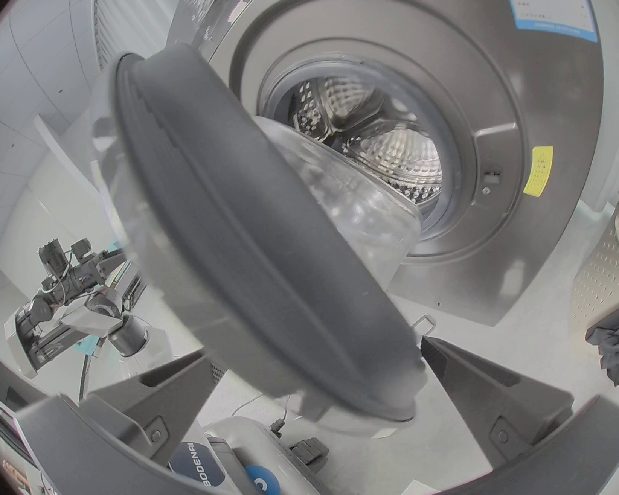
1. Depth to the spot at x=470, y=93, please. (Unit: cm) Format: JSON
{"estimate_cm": 9.8}
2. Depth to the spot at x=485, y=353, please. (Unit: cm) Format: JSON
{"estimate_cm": 34.6}
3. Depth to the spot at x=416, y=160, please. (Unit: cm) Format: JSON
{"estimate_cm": 43.5}
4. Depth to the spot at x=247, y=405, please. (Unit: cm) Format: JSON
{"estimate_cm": 59.6}
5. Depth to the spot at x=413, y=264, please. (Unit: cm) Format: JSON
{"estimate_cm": 36.0}
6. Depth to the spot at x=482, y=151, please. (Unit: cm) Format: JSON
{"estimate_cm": 12.9}
